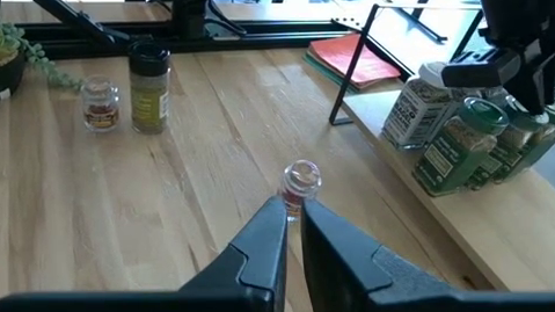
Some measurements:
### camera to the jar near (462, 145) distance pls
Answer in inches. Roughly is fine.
15 in

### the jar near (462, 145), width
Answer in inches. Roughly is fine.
2 in

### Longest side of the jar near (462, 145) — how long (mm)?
113 mm

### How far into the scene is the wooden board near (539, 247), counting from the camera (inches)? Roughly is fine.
16 in

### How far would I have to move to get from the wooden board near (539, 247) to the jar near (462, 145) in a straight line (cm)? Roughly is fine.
14 cm

